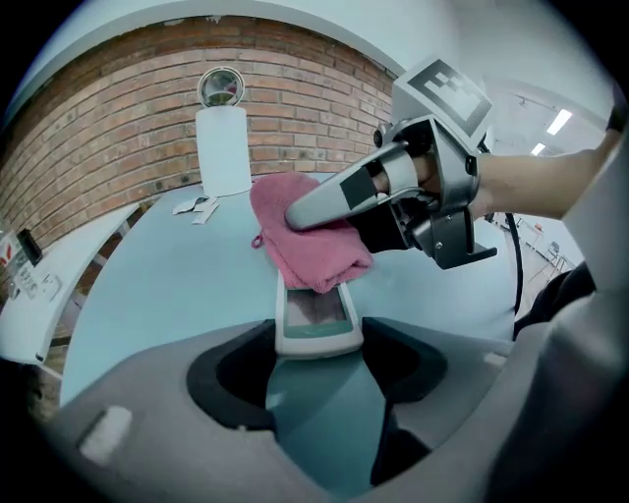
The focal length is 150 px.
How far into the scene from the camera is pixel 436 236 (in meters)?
0.092

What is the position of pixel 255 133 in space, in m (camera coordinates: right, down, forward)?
(-0.244, -0.438, 0.470)

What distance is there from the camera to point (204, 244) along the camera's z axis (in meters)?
0.172

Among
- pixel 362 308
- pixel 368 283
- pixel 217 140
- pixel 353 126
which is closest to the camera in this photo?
pixel 362 308

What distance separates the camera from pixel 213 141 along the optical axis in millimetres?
255

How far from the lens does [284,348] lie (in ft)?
0.243

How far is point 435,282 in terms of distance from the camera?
14.2 cm

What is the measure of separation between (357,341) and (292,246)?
0.087 metres

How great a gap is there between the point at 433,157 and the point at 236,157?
1.289ft

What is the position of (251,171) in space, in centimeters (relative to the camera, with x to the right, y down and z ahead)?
(-27.6, -30.7, 54.5)

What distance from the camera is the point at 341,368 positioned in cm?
7.6

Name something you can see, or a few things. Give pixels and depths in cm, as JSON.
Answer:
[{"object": "pink cloth", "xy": [307, 237], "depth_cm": 12.7}, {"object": "remote control", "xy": [316, 313], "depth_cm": 9.4}]

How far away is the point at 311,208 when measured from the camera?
11.0cm

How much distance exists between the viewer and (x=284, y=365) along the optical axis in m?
0.076

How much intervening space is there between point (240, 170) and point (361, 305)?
1.309 feet

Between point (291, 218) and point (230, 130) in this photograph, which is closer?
point (291, 218)

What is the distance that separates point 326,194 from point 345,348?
10.1 cm

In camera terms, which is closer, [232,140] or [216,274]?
[216,274]
